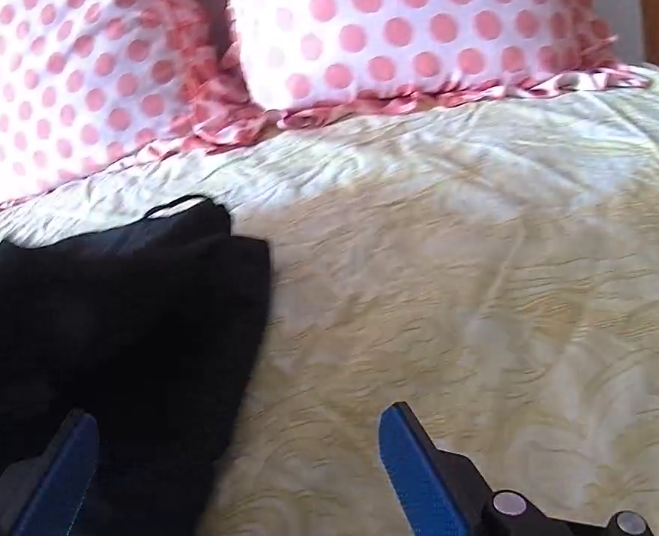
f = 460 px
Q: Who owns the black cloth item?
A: Can't tell from the photo.
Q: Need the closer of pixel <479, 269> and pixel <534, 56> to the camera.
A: pixel <479, 269>
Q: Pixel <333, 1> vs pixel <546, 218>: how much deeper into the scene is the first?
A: 6 inches
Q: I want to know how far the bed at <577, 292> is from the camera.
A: 8 inches
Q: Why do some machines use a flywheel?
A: A flywheel stores rotational energy and helps keep the machine's speed steady.
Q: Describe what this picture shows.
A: A gripper with blue-padded jaws is over a bed with a pale yellowish cover, a black cloth item on the left, and pink polka-dot pillows with ruffled edges at the back.
